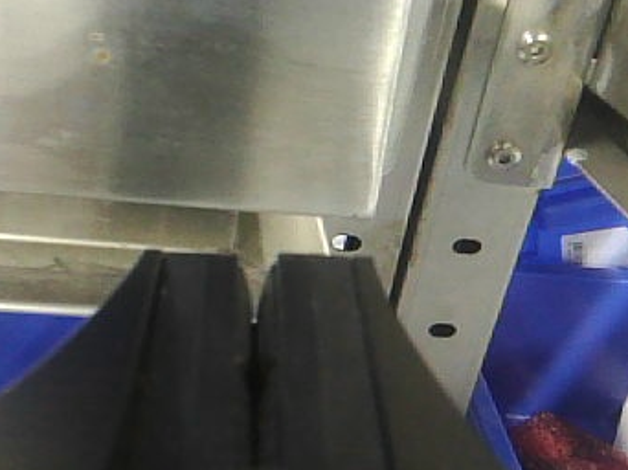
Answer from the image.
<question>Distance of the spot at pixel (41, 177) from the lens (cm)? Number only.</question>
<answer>21.3</answer>
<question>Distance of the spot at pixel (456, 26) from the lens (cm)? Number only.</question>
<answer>34.1</answer>
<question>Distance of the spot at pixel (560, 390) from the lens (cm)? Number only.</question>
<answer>97.3</answer>
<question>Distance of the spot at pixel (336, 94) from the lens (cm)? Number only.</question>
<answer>21.3</answer>
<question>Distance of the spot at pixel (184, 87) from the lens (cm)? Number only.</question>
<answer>20.0</answer>
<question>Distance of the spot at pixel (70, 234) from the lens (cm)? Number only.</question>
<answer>24.8</answer>
